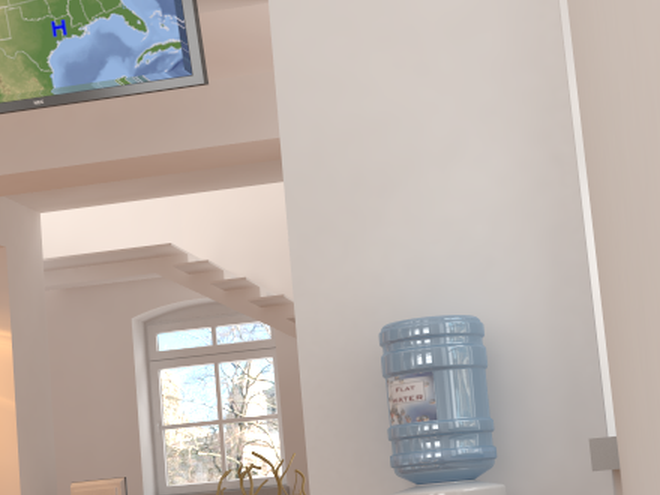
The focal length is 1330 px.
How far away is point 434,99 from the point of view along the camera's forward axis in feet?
16.8

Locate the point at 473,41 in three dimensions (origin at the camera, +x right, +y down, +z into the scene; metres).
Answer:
(0.55, -0.79, 5.14)

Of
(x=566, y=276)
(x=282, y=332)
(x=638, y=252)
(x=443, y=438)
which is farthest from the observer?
(x=282, y=332)

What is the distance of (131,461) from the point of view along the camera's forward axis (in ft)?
38.6

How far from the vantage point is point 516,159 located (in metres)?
5.03

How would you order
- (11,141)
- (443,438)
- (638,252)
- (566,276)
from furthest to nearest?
(11,141) > (566,276) > (443,438) > (638,252)

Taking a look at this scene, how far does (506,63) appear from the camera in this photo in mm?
5097

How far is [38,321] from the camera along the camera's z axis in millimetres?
10647

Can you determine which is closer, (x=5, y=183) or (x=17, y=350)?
(x=5, y=183)

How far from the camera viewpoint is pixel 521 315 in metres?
4.93

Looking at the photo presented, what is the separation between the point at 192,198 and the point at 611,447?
29.8ft

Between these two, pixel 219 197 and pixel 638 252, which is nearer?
pixel 638 252

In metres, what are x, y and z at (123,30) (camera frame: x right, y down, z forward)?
(-0.81, -0.85, 5.29)

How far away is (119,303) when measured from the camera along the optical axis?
39.4ft

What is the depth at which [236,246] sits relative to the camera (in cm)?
1189

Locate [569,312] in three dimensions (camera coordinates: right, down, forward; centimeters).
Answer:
(89, 24, 490)

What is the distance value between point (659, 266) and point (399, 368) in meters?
3.56

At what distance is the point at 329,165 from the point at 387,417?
100 cm

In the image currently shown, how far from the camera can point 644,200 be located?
1136 mm

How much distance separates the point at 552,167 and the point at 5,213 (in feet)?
20.5

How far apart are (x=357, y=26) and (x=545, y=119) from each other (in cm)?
82

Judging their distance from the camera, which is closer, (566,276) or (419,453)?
(419,453)

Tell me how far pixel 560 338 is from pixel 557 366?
106 mm
